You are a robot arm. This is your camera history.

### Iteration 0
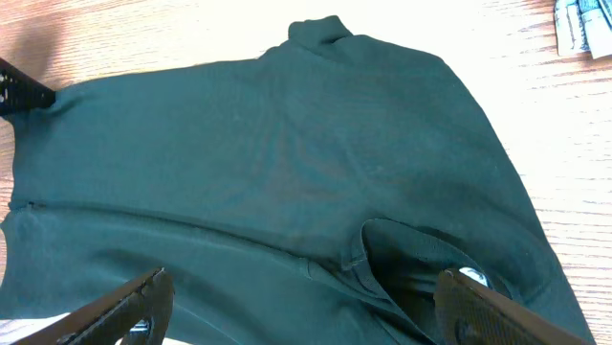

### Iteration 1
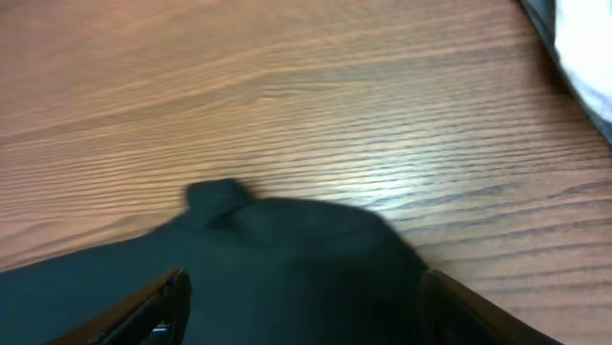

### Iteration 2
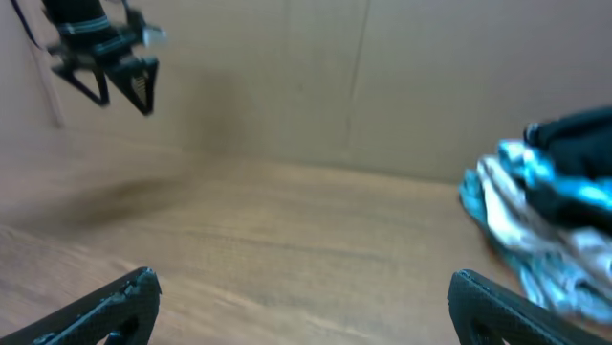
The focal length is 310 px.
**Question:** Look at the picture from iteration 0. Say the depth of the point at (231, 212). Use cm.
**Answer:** Maybe 31.6 centimetres.

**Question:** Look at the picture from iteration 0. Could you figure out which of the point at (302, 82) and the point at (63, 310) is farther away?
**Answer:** The point at (63, 310) lies farther out.

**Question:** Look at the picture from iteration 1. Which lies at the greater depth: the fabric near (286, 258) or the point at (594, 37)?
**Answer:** My answer is the fabric near (286, 258).

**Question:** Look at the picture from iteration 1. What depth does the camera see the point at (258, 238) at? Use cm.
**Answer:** The point at (258, 238) sits about 21.3 centimetres away.

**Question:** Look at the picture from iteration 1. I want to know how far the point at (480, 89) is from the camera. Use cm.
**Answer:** It's roughly 19.8 centimetres from the lens.

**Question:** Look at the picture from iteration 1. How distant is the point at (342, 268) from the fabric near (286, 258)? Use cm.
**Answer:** About 3.7 centimetres, straight-line.

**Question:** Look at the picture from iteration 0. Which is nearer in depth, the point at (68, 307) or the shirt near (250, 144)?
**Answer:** That's the shirt near (250, 144).

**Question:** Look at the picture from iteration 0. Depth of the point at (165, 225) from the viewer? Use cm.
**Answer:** About 33.4 centimetres from the camera.

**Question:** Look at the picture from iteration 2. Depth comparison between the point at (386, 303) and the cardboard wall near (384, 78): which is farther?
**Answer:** That's the cardboard wall near (384, 78).

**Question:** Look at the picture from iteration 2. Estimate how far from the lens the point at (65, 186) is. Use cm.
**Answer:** Looks like 57.8 centimetres.

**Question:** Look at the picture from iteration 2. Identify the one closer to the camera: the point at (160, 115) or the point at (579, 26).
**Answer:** It's the point at (579, 26).

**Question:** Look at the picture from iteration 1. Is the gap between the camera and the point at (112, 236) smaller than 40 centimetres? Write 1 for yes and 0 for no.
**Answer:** 1

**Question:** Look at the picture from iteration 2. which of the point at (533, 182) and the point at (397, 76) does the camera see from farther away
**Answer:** That's the point at (397, 76).

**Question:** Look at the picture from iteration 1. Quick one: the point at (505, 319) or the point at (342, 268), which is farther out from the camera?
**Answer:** My answer is the point at (342, 268).

